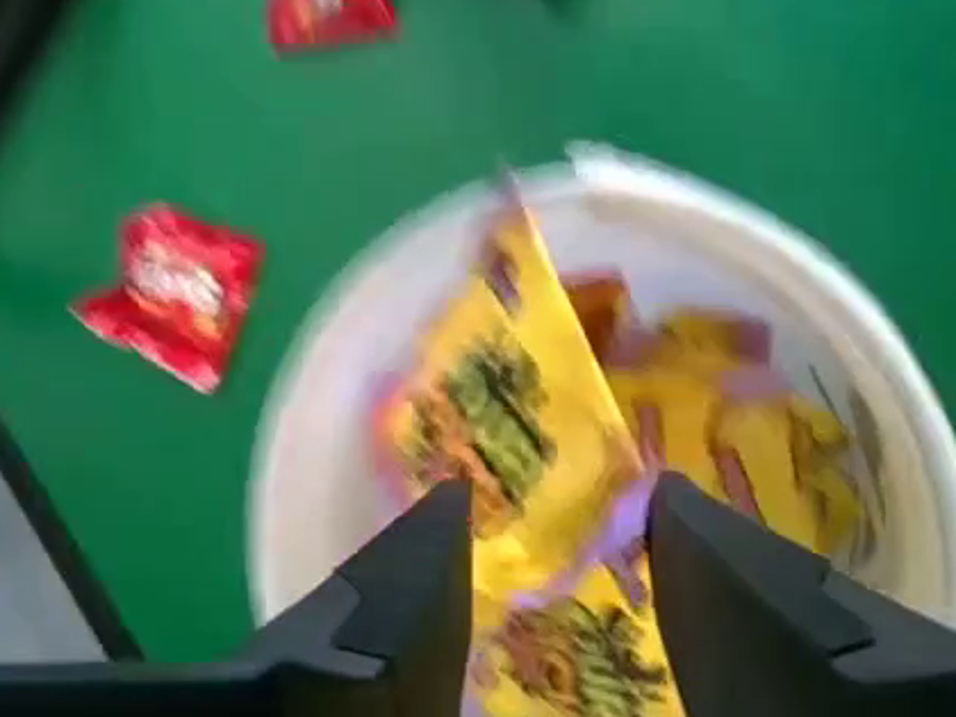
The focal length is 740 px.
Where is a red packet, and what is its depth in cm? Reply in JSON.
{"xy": [169, 315], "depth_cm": 33.6}
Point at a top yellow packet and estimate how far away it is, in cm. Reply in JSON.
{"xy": [501, 417], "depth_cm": 13.8}
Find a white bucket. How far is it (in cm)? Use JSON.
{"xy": [645, 221], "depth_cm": 14.8}
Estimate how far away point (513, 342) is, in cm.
13.7
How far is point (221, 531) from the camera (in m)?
0.331
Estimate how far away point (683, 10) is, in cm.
25.5
